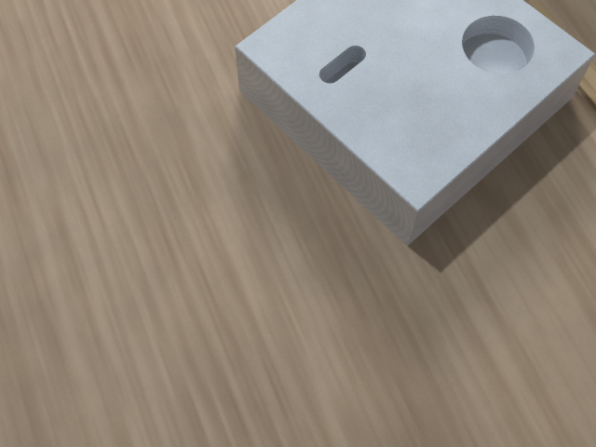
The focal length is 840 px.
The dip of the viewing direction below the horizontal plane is 65 deg.
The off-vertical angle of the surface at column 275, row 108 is 0 deg.
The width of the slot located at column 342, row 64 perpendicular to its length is 0.4in.
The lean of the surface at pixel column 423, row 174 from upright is 90 deg.
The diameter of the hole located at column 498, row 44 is 1.2in.
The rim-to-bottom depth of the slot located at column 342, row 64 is 0.5in.
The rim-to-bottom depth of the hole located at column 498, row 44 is 0.5in.
